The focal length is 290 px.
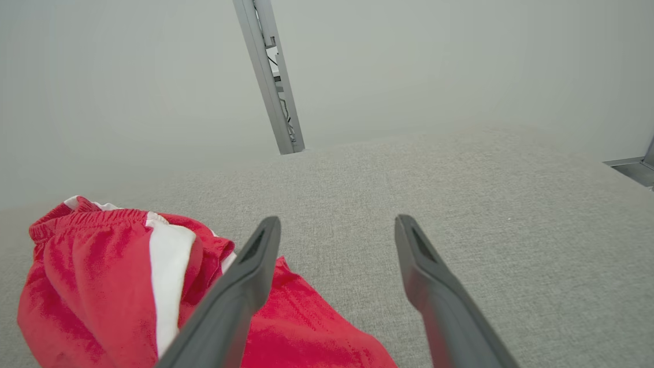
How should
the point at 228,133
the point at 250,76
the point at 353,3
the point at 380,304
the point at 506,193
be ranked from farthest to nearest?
the point at 228,133 → the point at 250,76 → the point at 353,3 → the point at 506,193 → the point at 380,304

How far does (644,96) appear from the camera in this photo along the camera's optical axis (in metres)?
0.662

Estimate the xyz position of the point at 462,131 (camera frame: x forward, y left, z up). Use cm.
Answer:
(40.9, -19.5, 7.6)

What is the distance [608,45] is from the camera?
1.992ft

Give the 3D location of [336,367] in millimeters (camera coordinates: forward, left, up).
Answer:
(137, -5, -92)

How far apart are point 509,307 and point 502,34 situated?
0.645 m

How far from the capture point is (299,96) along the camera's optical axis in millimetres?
674

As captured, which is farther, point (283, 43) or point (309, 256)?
point (283, 43)

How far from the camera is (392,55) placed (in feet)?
2.058

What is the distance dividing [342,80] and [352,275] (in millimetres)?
543

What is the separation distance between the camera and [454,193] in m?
0.268

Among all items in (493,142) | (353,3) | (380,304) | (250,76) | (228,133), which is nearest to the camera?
(380,304)

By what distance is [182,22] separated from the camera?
0.586m

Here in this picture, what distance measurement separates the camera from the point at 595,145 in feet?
2.408

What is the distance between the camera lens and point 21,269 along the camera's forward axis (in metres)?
0.277

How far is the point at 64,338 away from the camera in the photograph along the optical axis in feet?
0.556

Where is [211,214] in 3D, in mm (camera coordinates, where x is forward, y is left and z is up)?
(301, 122, -32)

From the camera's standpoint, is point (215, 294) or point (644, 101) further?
point (644, 101)

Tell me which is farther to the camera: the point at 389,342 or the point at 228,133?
the point at 228,133

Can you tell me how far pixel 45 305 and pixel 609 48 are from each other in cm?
100.9

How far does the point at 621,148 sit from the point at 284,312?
3.348 ft

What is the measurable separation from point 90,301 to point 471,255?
252 mm

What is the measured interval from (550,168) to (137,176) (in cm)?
86.4
